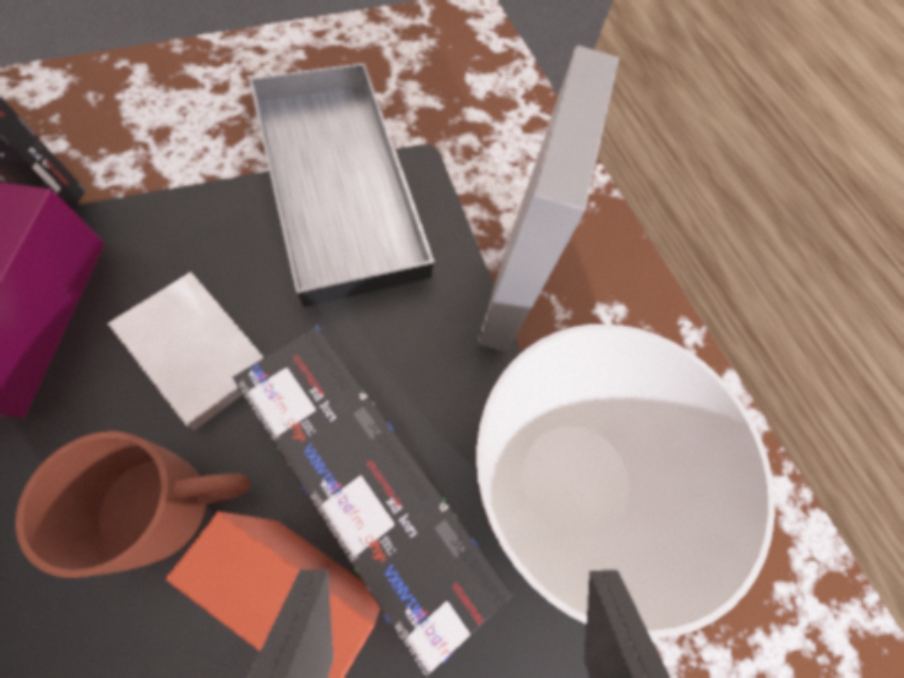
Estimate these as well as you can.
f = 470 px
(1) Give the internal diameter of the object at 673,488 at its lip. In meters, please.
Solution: 0.161 meters
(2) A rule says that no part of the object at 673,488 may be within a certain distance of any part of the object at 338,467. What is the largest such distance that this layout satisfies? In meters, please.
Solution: 0.011 meters
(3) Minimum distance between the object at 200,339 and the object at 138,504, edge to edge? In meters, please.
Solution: 0.019 meters
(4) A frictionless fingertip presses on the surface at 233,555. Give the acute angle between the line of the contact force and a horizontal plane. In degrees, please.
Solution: 90°
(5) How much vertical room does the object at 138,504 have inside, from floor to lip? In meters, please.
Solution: 0.061 meters
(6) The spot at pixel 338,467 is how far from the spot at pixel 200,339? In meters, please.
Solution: 0.157 meters
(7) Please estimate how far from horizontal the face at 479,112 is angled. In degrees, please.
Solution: 0°
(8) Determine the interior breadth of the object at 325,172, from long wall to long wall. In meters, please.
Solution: 0.103 meters
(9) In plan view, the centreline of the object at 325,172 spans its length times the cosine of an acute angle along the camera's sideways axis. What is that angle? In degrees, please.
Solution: 72°
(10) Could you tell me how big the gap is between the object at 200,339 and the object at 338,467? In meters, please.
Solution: 0.016 meters
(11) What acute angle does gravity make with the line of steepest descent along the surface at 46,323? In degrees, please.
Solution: 0°
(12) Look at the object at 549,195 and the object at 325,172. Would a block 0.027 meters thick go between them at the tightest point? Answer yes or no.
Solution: yes
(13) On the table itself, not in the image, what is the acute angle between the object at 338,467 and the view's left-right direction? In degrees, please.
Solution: 52°
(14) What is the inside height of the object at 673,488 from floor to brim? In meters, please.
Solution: 0.084 meters
